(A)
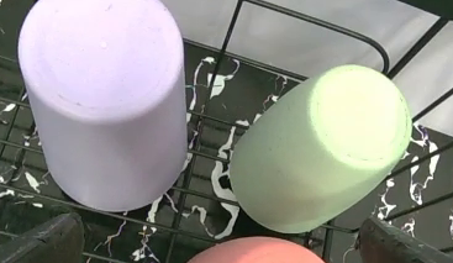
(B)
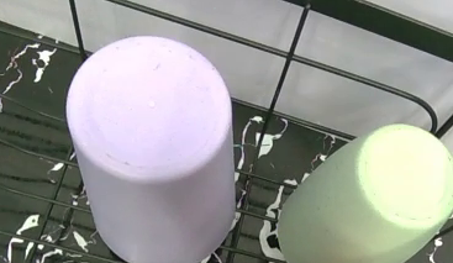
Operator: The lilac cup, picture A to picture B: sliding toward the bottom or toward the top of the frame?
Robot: toward the bottom
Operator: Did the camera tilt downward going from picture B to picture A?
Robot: yes
